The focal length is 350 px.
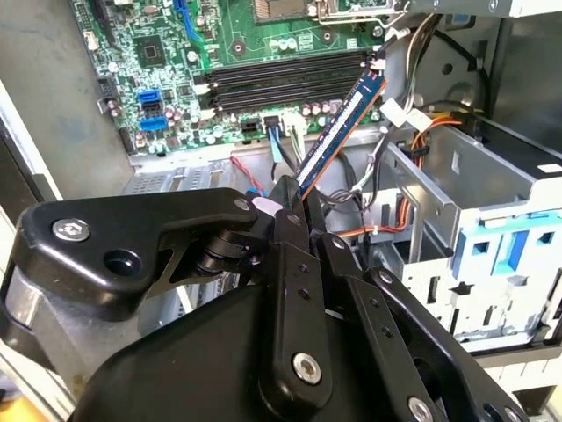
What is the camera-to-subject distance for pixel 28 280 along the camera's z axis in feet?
0.21

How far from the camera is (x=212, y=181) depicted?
1.020 ft

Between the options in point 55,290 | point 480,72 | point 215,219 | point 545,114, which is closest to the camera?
point 55,290

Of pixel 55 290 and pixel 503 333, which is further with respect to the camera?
pixel 503 333

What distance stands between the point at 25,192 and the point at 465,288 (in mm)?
284

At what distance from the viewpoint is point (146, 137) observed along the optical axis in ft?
1.05

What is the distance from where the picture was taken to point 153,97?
0.30 m

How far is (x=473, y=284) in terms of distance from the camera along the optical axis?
0.26 meters

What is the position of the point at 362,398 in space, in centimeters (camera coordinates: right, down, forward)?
(1.7, 3.8, 6.9)

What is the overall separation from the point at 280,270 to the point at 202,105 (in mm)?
244

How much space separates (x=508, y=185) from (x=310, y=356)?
233mm

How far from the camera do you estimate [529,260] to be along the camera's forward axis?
23.4cm

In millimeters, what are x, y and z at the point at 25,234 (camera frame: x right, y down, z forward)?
(-46, 4, 62)

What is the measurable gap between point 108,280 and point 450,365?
8.2cm

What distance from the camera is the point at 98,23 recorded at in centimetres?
27.1

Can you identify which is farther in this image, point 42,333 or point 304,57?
point 304,57

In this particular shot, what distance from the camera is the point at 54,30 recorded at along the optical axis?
243 mm

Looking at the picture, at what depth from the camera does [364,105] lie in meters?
0.13

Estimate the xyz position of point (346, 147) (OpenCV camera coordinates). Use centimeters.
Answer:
(6.9, -6.5, 36.0)

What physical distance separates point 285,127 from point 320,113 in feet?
0.13

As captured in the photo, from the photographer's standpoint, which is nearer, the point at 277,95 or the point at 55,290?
the point at 55,290

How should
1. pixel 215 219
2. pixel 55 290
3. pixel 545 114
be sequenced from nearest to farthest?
pixel 55 290 < pixel 215 219 < pixel 545 114

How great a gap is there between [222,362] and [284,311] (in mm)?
16
